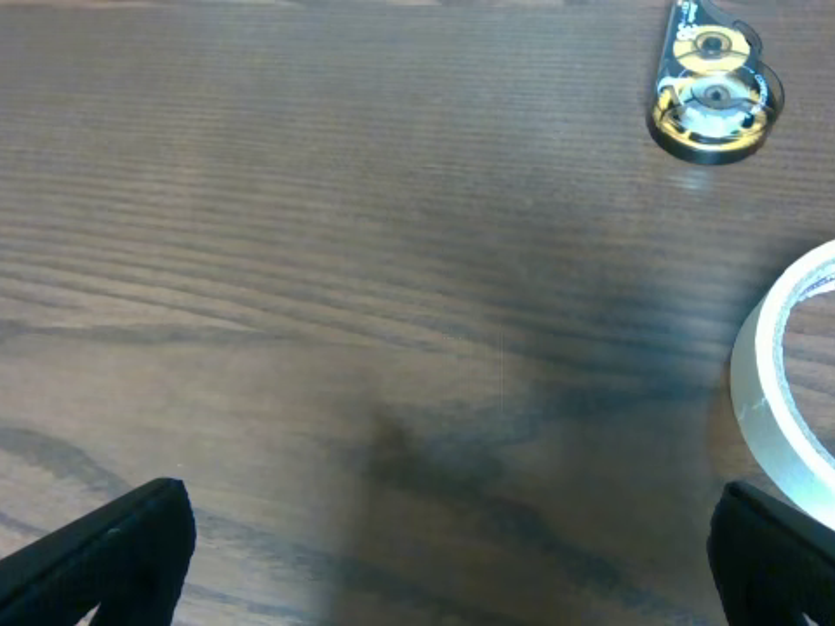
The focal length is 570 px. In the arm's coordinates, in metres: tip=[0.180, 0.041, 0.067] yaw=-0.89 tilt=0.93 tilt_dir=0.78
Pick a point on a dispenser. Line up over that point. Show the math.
Dispenser: pixel (714, 98)
Spot straight below the gripper: (477, 549)
Error right in the image ≈ 0.094 m
Error up in the image ≈ 0.157 m
Image right, in the arm's axes = (cos(yaw), sin(yaw)) = (cos(-0.89), sin(-0.89)) = (0.629, -0.777)
Image up, in the arm's axes = (-sin(yaw), cos(yaw)) = (0.777, 0.629)
Move = error right × image right + error up × image up = 0.094 × (0.629, -0.777) + 0.157 × (0.777, 0.629) = (0.181, 0.026) m
Target = tip + move = (0.180, 0.041) + (0.181, 0.026) = (0.361, 0.067) m
Length of the move = √(0.181² + 0.026²) = 0.183 m
Lined up already (within 0.02 m)? 0.183 ≥ 0.02, so no
